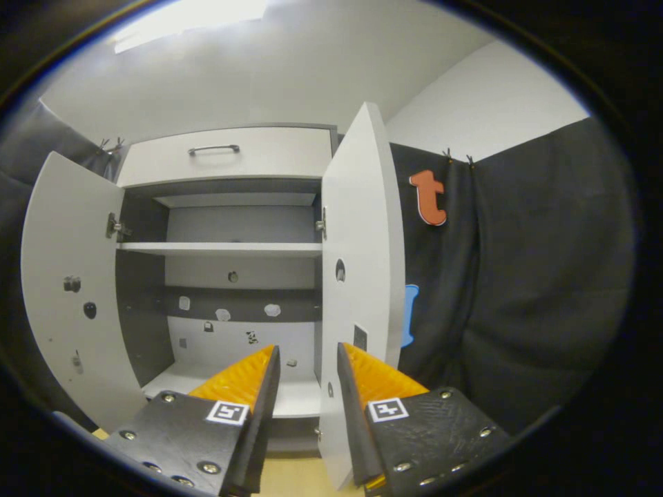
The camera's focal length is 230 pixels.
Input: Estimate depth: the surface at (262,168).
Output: Roughly 42.5 cm
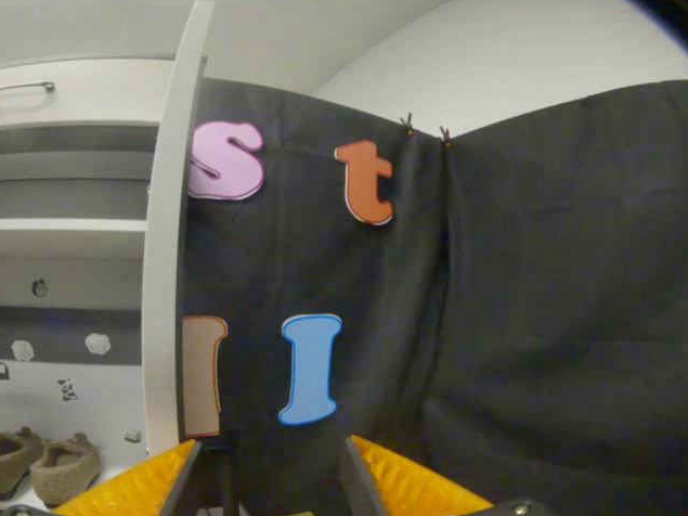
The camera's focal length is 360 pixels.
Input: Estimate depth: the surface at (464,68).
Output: Roughly 135.3 cm
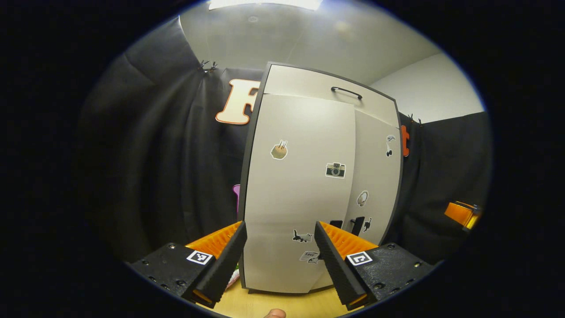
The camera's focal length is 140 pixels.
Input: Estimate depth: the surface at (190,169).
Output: Roughly 62.6 cm
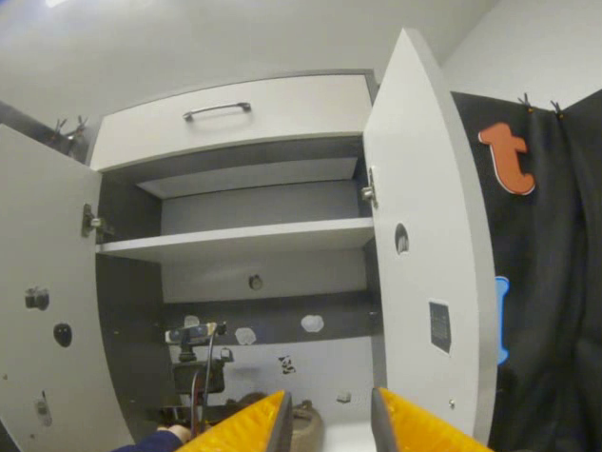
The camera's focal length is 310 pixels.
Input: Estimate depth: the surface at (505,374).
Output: Roughly 68.9 cm
